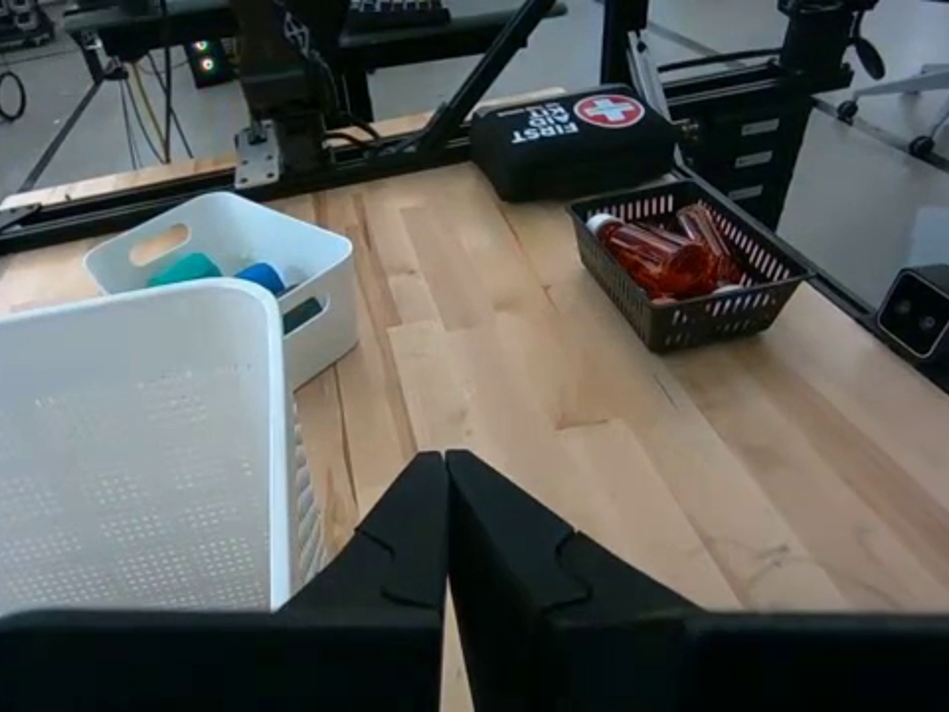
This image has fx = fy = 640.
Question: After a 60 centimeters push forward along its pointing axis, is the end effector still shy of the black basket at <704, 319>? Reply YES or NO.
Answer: NO

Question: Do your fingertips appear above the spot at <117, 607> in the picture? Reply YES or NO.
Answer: YES

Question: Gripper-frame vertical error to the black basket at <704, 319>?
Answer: 6.4 centimeters down

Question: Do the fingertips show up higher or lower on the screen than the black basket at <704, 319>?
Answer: lower

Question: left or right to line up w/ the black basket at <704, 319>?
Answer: right

